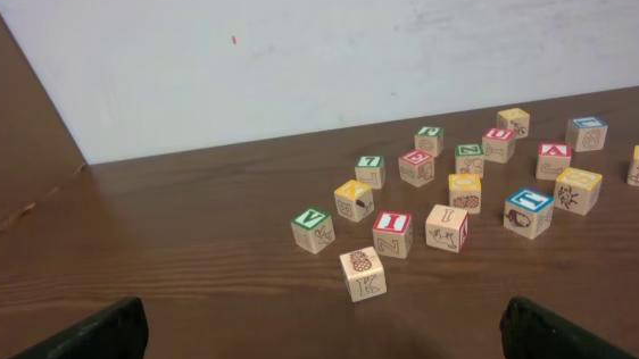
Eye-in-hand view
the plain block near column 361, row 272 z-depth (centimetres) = 29.2
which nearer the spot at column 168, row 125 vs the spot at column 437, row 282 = spot at column 437, row 282
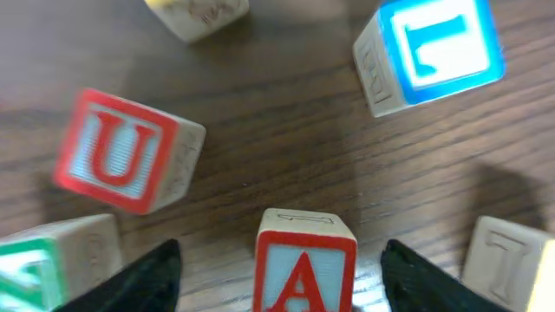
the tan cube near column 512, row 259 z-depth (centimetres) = 9.0
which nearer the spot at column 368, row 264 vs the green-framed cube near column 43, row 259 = green-framed cube near column 43, row 259
